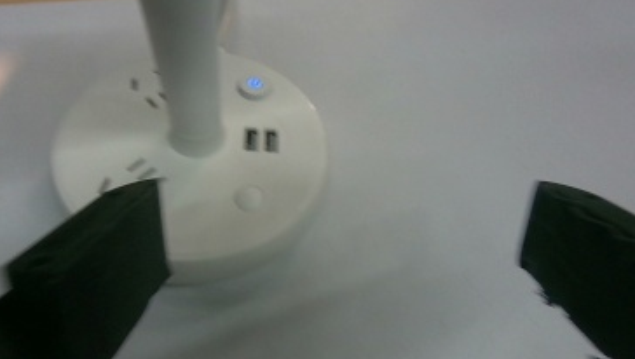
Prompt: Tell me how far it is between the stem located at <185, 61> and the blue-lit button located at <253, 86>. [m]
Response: Roughly 0.065 m

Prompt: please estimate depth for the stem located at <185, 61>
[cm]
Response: Roughly 11.9 cm

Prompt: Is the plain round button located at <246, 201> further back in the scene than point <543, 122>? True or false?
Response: False

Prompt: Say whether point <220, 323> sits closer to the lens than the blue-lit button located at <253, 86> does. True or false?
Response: True

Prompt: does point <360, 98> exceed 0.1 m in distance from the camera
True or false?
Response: True

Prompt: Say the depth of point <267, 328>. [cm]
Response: Roughly 15.5 cm

